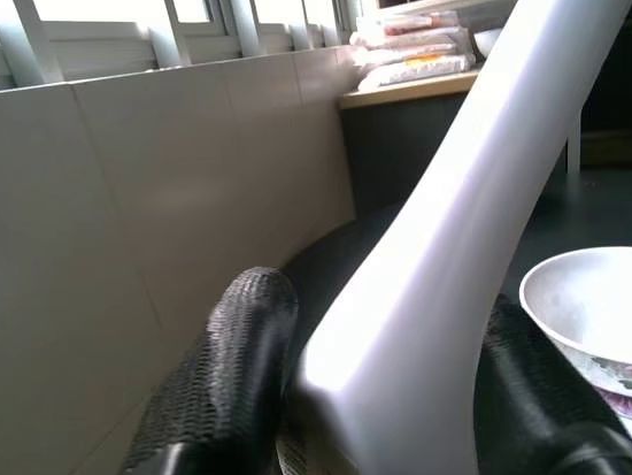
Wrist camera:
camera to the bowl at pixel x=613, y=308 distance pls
0.330m
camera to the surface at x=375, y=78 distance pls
0.856m
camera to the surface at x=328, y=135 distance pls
0.794m
